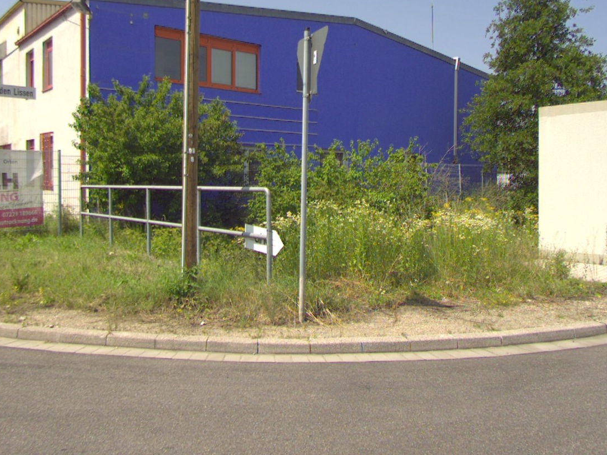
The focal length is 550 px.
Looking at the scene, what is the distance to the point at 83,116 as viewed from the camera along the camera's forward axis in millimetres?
13081

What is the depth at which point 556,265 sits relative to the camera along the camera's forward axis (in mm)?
8794

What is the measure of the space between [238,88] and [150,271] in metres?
11.5

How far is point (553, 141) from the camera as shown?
11033 mm

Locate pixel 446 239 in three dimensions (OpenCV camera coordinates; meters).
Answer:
(2.12, 0.16, 8.60)

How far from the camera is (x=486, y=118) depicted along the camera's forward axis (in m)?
23.5

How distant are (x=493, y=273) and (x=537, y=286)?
576 millimetres

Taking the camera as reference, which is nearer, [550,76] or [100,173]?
[100,173]

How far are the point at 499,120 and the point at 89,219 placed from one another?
17.9 metres

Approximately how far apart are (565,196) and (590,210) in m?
0.51

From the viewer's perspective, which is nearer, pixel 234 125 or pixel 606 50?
pixel 234 125

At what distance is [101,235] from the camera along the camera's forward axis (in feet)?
38.3

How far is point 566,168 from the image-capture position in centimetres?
1091

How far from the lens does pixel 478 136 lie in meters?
23.1

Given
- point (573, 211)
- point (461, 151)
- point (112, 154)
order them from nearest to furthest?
1. point (573, 211)
2. point (112, 154)
3. point (461, 151)

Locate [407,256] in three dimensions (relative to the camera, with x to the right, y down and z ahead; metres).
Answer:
(1.57, 0.42, 8.76)

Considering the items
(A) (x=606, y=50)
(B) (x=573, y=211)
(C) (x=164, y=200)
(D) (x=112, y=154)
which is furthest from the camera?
(A) (x=606, y=50)

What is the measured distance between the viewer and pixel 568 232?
10976 millimetres

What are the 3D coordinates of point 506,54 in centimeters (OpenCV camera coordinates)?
(842, -701, 2355)

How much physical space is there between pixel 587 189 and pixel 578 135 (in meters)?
0.97

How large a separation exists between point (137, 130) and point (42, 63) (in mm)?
7478

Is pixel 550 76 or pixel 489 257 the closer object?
pixel 489 257

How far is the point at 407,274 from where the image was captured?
813 centimetres
